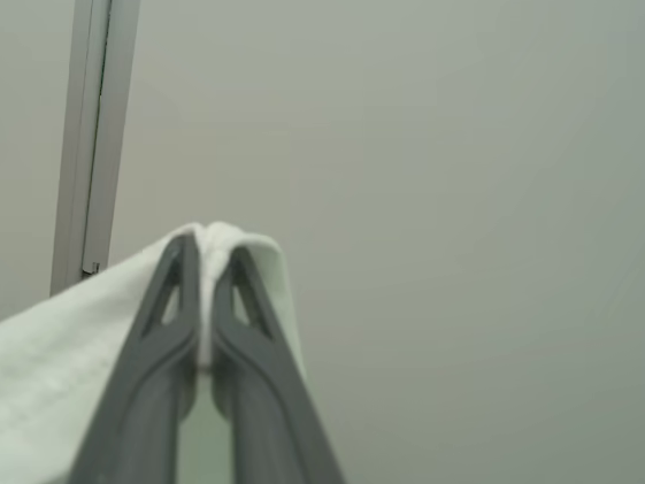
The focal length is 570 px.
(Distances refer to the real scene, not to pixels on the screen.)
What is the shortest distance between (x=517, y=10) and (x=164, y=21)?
0.369 metres

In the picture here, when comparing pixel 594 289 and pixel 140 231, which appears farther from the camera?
pixel 594 289

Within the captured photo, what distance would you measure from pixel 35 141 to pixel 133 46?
0.516 feet

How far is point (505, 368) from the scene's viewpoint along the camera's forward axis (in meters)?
0.746

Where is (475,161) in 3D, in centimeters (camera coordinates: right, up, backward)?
(16.5, 9.1, -66.3)

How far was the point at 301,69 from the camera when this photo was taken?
606mm

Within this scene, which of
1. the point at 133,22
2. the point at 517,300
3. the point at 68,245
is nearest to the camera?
the point at 133,22

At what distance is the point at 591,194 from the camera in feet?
2.271

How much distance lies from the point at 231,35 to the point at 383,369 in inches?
17.15

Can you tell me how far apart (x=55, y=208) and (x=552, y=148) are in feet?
1.849

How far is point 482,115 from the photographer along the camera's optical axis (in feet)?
2.126

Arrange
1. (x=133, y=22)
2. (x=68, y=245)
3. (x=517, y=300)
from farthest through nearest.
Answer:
(x=517, y=300), (x=68, y=245), (x=133, y=22)

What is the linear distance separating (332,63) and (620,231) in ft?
1.256

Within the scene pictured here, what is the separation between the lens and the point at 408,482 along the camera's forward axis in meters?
0.780

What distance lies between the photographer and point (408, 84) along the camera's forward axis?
2.057 ft

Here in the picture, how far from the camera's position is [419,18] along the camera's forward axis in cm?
60.8

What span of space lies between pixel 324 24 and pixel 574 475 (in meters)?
0.655

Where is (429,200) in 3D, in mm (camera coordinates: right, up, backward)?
(117, 48, -669)

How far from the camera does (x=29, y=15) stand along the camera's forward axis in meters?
0.549

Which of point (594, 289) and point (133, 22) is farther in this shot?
point (594, 289)

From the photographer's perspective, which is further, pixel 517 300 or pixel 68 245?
pixel 517 300

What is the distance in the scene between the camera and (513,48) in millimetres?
632

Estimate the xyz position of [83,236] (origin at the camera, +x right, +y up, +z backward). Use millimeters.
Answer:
(-282, 7, -631)
